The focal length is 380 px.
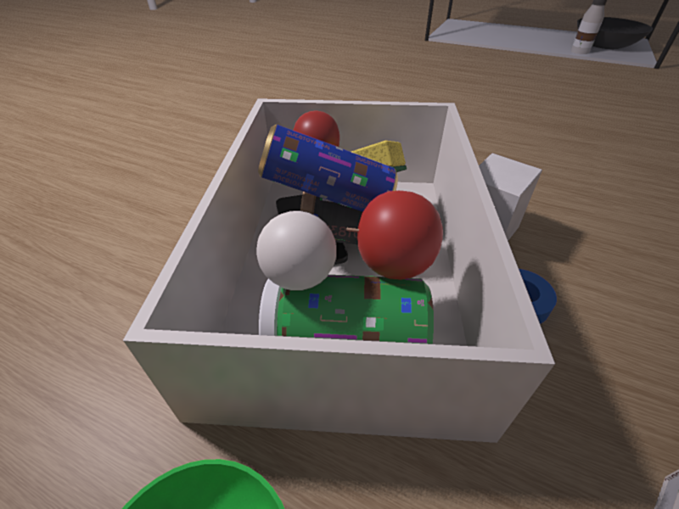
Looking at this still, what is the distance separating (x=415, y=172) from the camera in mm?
561

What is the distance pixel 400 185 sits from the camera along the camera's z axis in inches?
22.35

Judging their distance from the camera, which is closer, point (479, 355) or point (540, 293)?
point (479, 355)

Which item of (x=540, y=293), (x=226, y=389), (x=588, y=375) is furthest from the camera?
(x=540, y=293)

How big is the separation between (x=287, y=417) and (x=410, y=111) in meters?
0.397

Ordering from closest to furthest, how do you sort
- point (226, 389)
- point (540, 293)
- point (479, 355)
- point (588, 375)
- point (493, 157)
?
point (479, 355), point (226, 389), point (588, 375), point (540, 293), point (493, 157)

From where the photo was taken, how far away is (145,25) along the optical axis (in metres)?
1.274

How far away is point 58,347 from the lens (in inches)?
14.58

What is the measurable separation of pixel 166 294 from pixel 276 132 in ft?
0.575

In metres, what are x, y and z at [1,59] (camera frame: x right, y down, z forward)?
(-0.899, -0.518, 1.012)

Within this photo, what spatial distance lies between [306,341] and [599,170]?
0.598 metres

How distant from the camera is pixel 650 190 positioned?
22.10 inches

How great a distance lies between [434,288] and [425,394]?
17.9 centimetres

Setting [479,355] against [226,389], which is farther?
[226,389]

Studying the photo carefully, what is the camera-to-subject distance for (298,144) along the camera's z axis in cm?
35.5

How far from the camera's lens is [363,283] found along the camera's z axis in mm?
321

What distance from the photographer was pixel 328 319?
0.996 ft

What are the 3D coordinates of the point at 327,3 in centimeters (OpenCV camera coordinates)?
(-4.9, -99.4, 150.8)

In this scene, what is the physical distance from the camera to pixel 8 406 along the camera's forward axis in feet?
1.075

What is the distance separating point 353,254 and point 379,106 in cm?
20.0

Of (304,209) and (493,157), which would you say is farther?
(493,157)

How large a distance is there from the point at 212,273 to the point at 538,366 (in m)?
0.272

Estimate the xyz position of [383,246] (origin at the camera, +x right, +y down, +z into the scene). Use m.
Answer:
(0.034, -0.006, 0.296)
